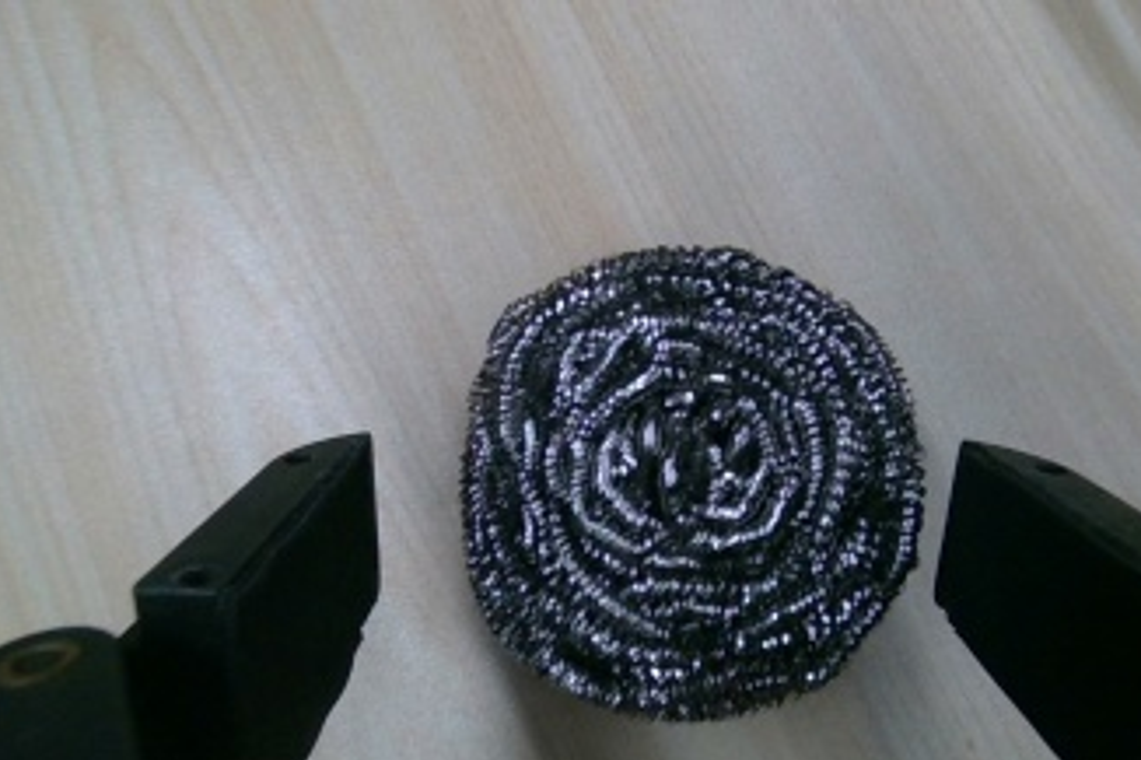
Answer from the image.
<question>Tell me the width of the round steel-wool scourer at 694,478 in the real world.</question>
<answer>~2.1 in</answer>
